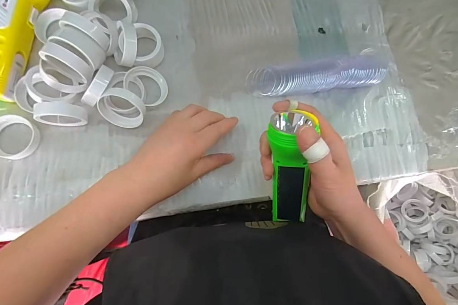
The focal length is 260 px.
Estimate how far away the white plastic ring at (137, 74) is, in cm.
33.9
